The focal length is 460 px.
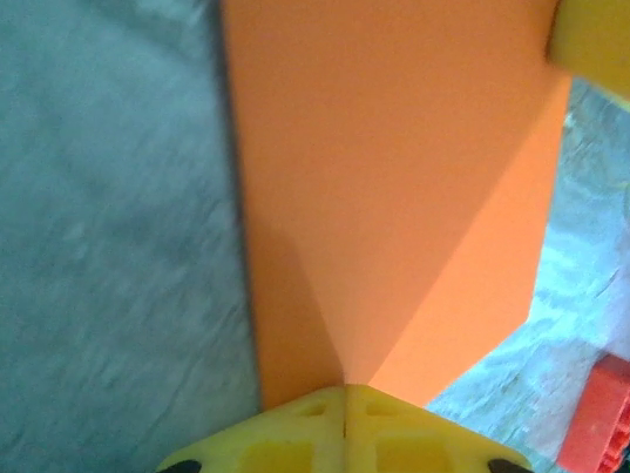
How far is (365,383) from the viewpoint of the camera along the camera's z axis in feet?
0.313

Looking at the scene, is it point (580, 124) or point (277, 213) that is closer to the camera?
point (277, 213)

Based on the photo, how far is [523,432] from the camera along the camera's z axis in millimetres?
188

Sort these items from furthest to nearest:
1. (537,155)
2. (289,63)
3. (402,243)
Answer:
(537,155) → (402,243) → (289,63)

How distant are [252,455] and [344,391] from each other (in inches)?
0.88

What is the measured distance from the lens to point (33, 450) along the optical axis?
55 mm

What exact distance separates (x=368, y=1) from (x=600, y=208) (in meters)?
0.136

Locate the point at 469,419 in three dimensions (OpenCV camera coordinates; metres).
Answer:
(0.049, 0.058, 0.144)

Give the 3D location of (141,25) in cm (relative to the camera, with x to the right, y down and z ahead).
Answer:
(-1.8, -2.2, 4.8)

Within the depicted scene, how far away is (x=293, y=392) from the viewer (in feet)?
0.270

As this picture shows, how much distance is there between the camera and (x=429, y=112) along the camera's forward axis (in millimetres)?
82

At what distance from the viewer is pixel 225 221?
0.205ft

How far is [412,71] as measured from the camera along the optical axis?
0.076 meters

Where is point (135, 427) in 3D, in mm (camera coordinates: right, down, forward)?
(-25, 26, 64)

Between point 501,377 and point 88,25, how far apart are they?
0.150 m

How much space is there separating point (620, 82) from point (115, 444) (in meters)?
0.107

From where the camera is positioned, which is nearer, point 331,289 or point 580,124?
point 331,289

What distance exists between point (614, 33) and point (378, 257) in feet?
0.209

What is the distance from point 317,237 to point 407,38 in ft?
0.114

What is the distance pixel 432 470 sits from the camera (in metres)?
0.070

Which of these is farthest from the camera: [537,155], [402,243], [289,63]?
[537,155]

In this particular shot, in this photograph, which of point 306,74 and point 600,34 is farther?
point 600,34

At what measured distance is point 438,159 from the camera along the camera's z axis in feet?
0.288
